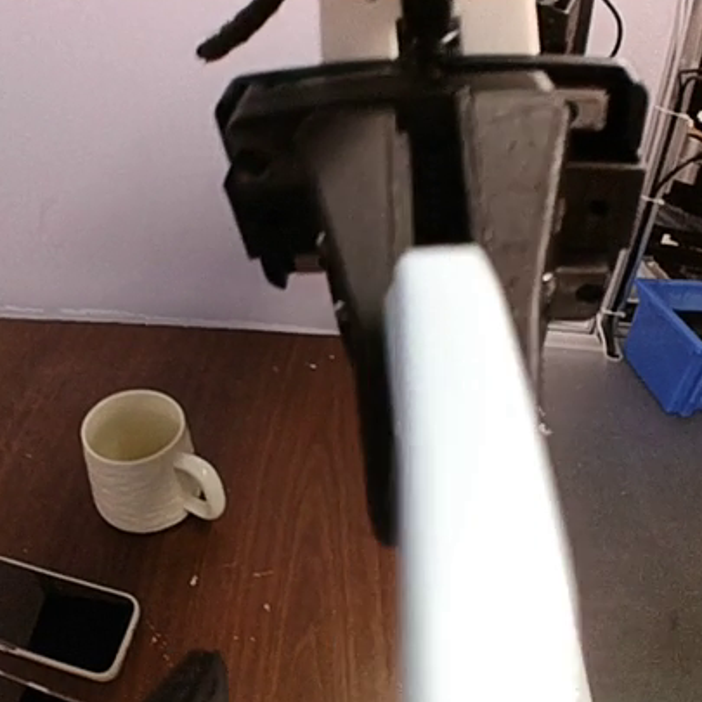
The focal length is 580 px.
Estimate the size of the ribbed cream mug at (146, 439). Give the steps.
Actual span ≈ 12.2 cm
Edges: (136, 390), (165, 528)
Apparent span = √((165 - 136)² + (528 - 390)²) = 141 px
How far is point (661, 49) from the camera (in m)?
0.546
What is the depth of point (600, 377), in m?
0.703
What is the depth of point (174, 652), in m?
0.390
